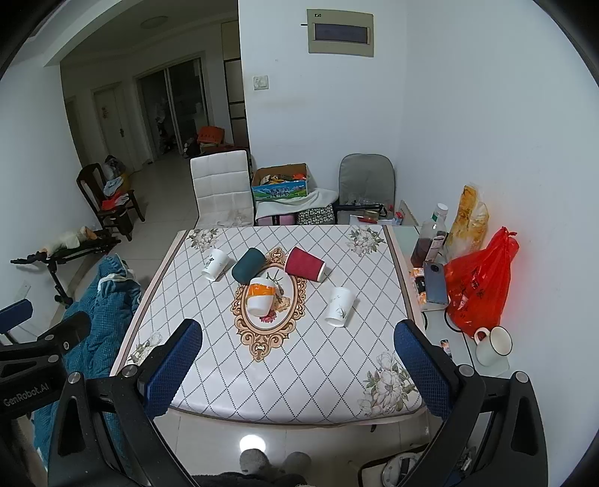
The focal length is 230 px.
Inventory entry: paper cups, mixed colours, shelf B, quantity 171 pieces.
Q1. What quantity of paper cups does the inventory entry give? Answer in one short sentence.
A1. The entry gives a quantity of 171 pieces.

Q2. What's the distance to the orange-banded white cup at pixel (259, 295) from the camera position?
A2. ~59.9 cm

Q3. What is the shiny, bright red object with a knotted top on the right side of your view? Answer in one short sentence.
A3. It is a tied plastic bag.

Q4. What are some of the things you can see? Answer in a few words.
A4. Table, cups, chairs, plastic bags, bottle, mug

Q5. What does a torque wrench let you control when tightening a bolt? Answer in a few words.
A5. The amount of torque applied

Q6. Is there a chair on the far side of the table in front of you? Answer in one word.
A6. Yes

